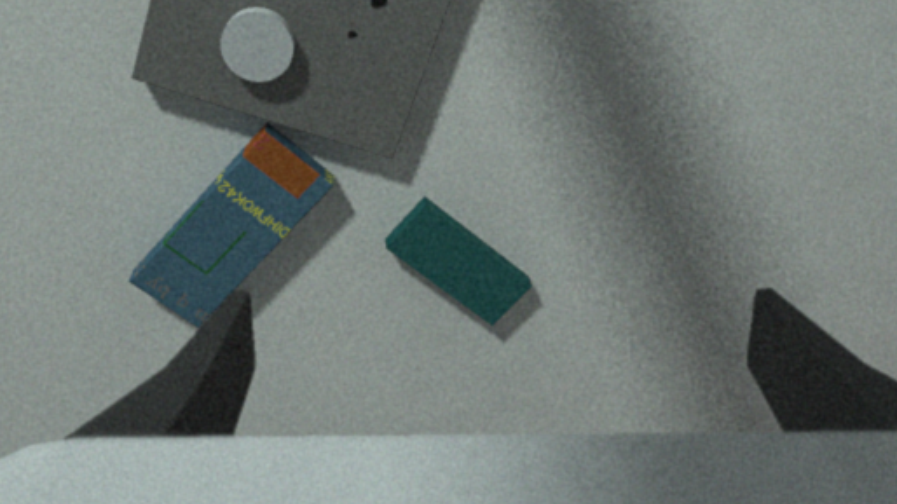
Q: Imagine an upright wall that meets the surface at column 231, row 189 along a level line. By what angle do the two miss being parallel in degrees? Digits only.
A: 89
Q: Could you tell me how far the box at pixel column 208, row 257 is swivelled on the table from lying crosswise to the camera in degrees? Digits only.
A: 46
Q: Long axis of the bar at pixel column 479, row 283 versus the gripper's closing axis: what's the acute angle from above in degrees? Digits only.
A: 42
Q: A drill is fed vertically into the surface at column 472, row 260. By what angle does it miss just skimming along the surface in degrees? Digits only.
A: 90
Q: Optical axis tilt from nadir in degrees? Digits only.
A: 28
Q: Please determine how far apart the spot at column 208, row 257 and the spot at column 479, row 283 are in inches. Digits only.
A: 5
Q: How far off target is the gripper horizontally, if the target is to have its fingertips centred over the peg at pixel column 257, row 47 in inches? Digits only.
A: 3
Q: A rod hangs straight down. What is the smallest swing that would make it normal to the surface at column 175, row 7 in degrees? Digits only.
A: 0
